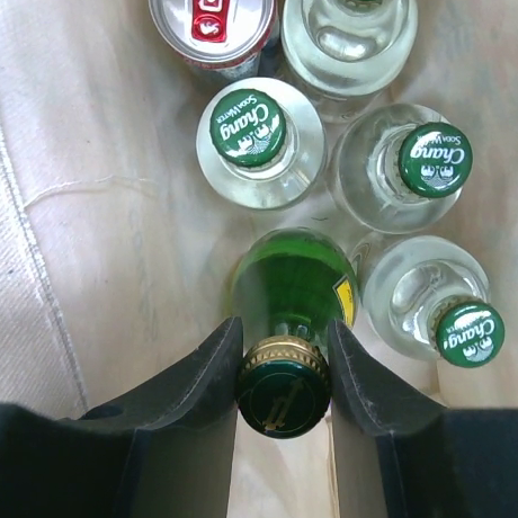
Width across the green Chang cap located at (435,153), please. Round it.
About 3 centimeters.
Could you estimate how far the red-topped can located at (223,35) is from the camera? Round it.
About 18 centimeters.
Determine the distance from the green Chang cap located at (435,153) to the red-topped can located at (223,35). Round it.
About 10 centimeters.
